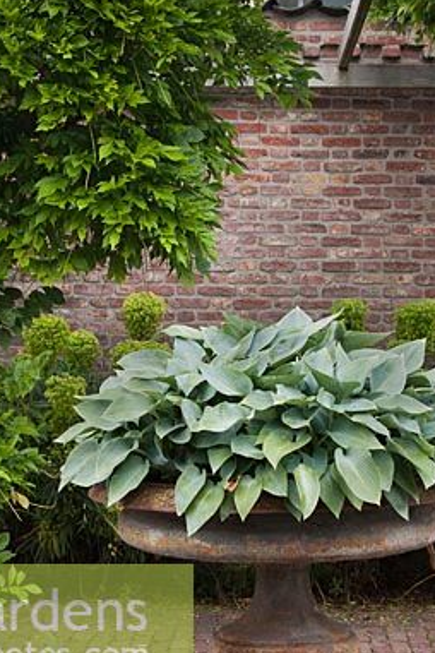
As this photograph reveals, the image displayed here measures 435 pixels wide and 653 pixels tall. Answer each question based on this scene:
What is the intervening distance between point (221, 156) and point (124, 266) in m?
0.55

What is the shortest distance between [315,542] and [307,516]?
169mm

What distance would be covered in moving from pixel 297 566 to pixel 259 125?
453 cm

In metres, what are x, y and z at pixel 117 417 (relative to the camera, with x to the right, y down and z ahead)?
(-0.25, 0.23, 3.18)

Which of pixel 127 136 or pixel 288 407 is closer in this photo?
pixel 288 407

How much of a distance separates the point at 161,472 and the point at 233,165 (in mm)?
1831

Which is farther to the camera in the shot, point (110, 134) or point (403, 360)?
point (110, 134)

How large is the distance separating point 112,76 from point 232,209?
323 centimetres

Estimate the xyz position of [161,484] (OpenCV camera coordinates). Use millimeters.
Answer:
(-138, 391, 3150)

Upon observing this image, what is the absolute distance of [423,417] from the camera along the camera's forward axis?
329 cm

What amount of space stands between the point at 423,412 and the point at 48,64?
1.85 meters

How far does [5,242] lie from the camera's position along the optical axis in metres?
4.51

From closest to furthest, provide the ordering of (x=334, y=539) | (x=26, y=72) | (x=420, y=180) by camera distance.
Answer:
1. (x=334, y=539)
2. (x=26, y=72)
3. (x=420, y=180)

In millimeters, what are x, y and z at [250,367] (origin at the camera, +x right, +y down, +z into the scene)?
(86, 105, 3255)

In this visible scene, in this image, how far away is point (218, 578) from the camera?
266 inches

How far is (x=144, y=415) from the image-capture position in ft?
10.6

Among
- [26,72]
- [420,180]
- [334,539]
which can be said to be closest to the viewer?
[334,539]

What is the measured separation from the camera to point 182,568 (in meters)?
6.89

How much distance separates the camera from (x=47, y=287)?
185 inches

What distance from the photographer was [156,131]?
442cm

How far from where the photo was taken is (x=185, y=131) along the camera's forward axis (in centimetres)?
443

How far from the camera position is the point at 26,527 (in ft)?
22.4
